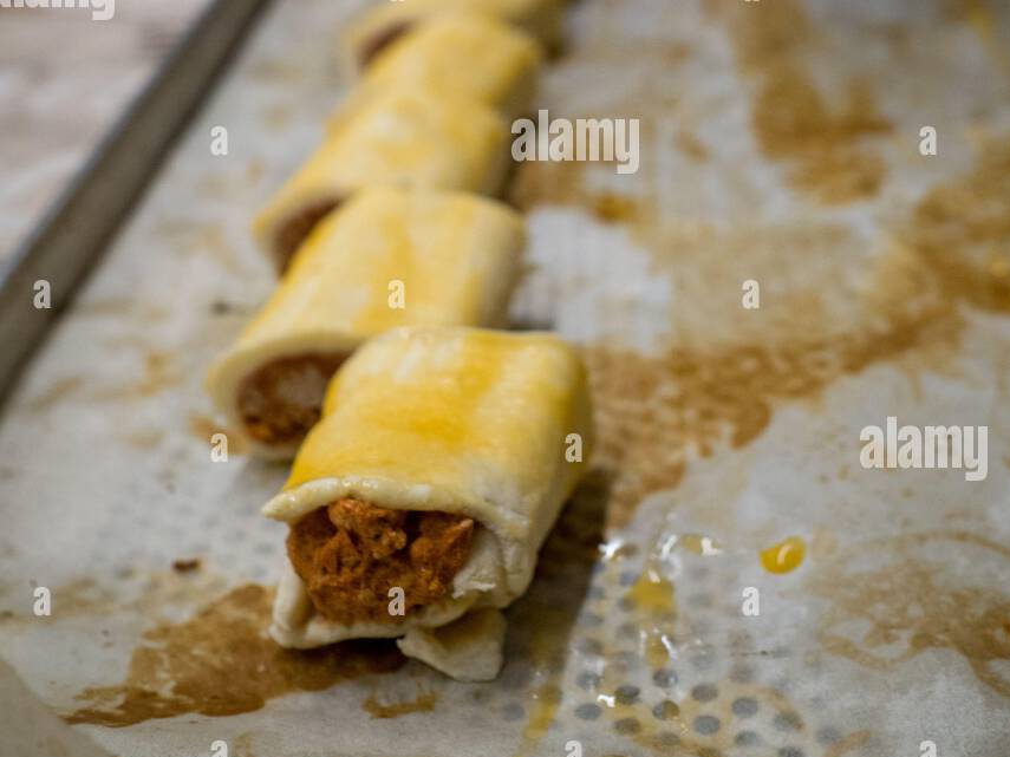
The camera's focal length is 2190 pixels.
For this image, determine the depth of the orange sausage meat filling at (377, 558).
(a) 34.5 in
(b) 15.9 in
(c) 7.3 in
(b)
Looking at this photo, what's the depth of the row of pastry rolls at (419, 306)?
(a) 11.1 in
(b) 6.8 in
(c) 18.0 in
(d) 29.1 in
(c)
